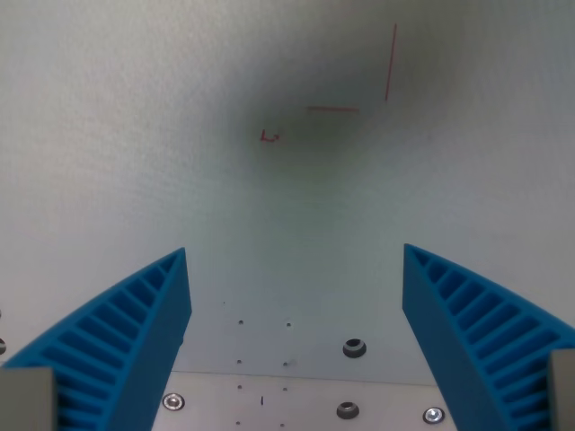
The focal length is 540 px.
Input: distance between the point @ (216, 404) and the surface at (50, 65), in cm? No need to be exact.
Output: 22 centimeters
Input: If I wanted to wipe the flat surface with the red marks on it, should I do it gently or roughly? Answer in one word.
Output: Gently
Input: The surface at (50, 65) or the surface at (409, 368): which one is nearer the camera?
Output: the surface at (50, 65)
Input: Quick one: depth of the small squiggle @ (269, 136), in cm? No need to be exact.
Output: 28 centimeters
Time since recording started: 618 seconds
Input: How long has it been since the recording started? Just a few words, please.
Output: 618 seconds
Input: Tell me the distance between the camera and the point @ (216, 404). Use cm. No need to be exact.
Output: 35 centimeters
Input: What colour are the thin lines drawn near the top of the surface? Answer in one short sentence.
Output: The thin lines are red.
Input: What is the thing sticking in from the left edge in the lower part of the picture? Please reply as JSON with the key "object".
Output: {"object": "gripper finger"}
